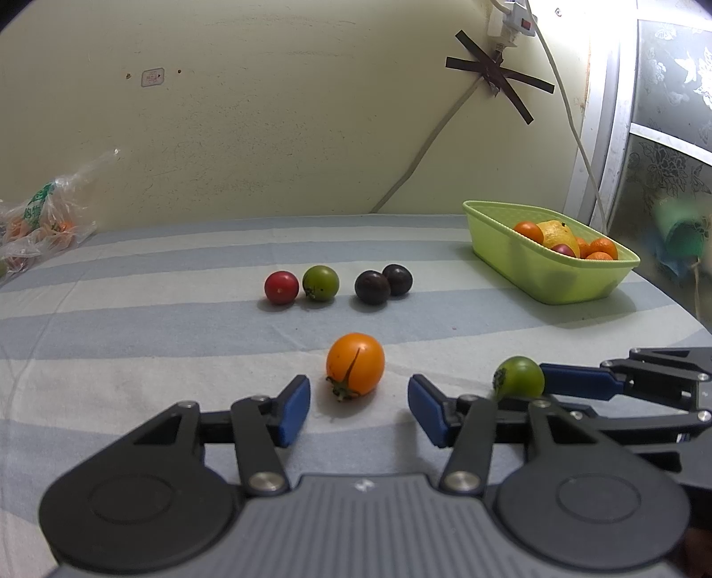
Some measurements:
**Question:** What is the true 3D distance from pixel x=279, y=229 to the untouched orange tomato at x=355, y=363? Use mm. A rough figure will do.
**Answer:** 286

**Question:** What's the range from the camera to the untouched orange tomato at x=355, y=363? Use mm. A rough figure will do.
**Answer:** 159

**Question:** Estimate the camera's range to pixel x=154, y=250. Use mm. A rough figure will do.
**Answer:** 321

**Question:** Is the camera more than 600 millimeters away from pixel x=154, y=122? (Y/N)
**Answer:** N

